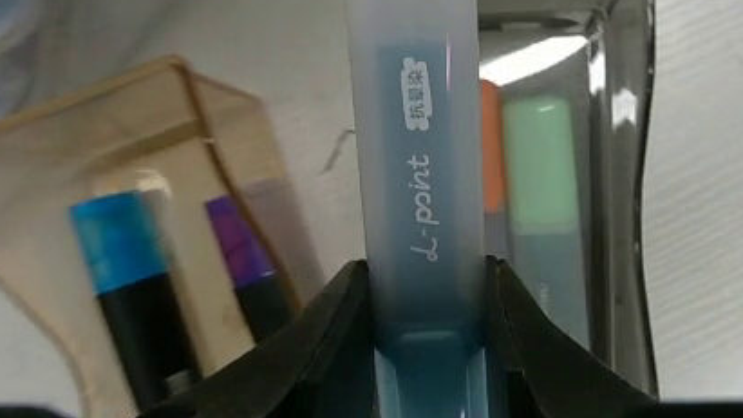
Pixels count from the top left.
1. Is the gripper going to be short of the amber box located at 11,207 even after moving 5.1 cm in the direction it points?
yes
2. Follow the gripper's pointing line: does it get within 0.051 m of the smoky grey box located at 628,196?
no
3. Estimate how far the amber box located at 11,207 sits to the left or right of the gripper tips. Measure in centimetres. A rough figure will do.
left by 16
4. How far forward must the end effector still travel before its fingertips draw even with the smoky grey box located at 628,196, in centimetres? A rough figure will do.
6
